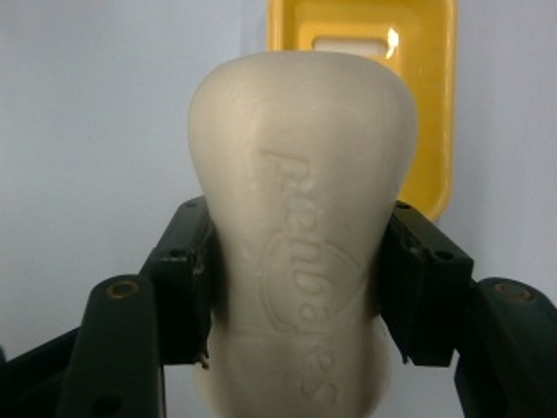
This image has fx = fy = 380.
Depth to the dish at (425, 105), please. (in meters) 0.202
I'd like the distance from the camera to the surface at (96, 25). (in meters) 0.208
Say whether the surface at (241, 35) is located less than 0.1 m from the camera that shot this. No.
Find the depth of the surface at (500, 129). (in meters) 0.234
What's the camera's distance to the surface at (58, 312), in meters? 0.214
